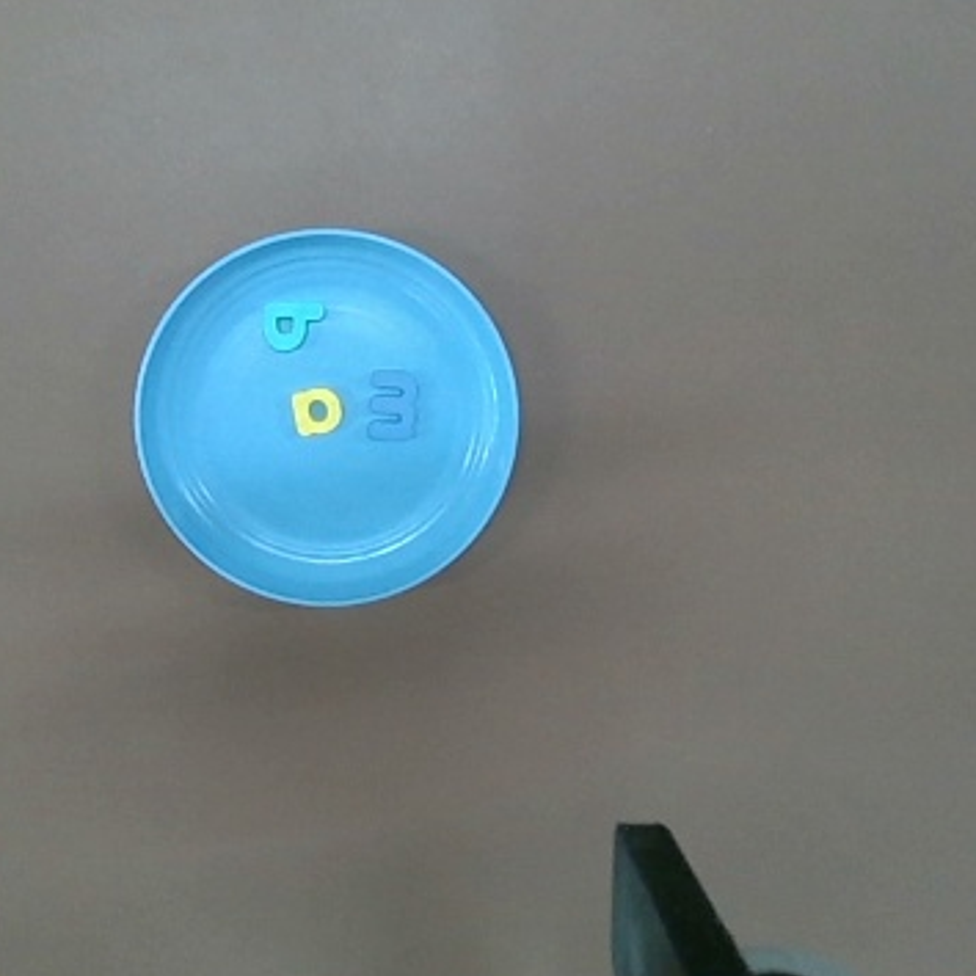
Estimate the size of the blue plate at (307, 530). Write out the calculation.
Actual size ≈ 19.8 cm
Edges: (133, 417), (519, 417)
Size in the image = 519 - 133 = 386 px
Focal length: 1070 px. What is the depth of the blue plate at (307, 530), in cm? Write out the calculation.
Distance = focal length × actual size / size in the image = 1070 × 19.8 / 386 = 54.9 cm
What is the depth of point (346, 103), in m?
0.543
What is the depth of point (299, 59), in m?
0.538
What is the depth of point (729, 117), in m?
0.550
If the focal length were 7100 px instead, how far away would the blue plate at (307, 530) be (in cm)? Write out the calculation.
Distance = focal length × actual size / size in the image = 7100 × 19.8 / 386 = 364.2 cm
